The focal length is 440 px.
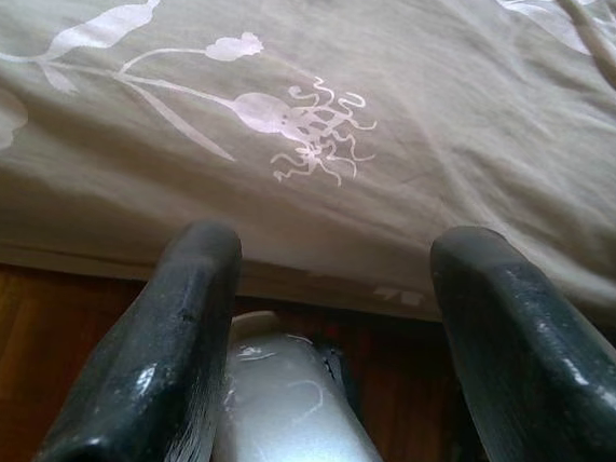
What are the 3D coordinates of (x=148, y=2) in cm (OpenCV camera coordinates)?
(-7.8, -11.1, 20.6)

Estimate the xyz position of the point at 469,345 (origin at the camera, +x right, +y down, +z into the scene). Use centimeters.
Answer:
(3.1, 2.2, 8.3)

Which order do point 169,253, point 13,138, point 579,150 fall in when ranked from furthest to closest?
point 579,150
point 13,138
point 169,253

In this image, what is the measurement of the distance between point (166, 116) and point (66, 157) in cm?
5.1

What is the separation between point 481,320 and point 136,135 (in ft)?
0.575

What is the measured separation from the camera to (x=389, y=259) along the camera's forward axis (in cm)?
22.7

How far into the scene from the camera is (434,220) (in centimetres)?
21.7

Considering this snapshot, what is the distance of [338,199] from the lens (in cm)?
21.2

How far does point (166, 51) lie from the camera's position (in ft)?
0.663

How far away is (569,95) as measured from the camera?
9.53 inches

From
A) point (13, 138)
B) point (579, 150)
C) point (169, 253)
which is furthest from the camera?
point (579, 150)

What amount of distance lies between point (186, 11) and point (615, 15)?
0.258m

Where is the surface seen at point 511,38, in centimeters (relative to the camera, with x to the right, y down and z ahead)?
(11.7, -11.0, 24.4)

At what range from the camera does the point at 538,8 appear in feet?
0.835

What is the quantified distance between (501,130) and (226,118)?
14.2 cm

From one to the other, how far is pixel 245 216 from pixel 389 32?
12.4cm

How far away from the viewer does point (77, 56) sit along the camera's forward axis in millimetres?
195

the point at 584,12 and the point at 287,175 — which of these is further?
the point at 584,12

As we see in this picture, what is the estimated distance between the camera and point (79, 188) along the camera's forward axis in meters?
0.208

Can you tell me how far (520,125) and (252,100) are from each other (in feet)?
0.466

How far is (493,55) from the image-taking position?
0.780 ft

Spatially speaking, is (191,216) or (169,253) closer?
(169,253)

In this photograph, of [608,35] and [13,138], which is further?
[608,35]
